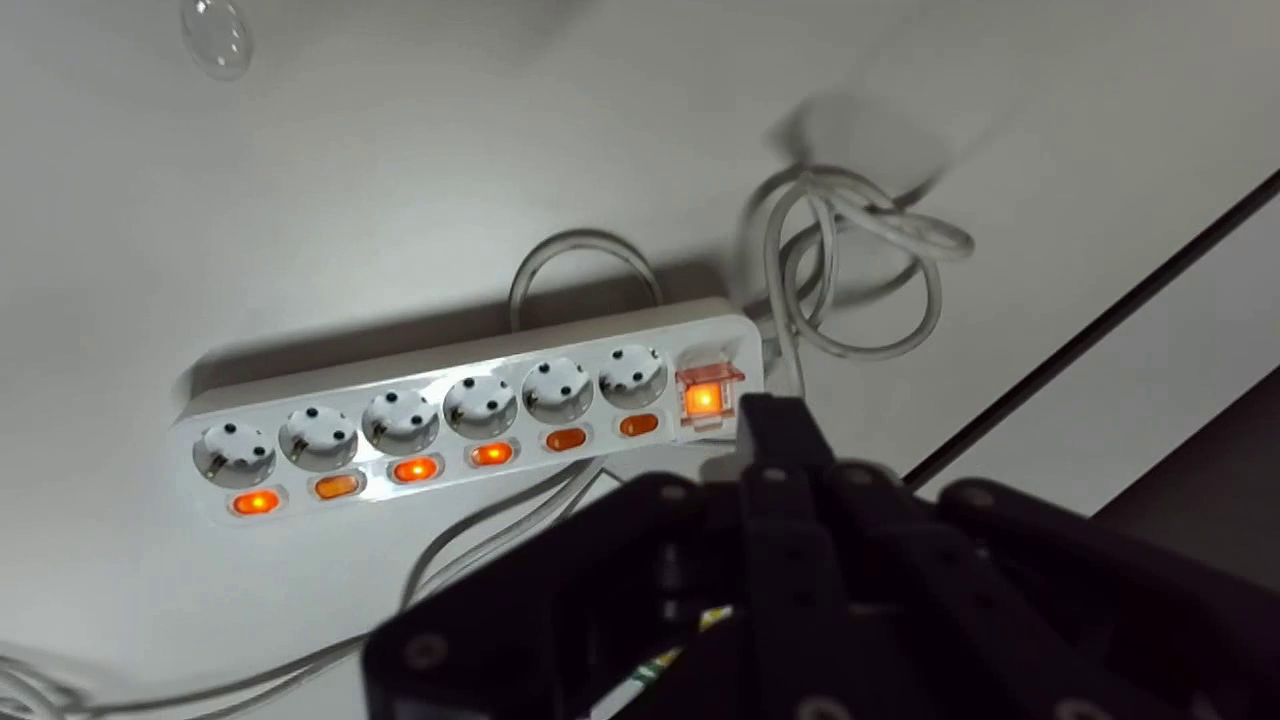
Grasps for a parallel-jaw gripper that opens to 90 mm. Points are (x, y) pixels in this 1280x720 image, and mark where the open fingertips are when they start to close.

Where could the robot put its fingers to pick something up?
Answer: [[801, 343], [803, 202]]

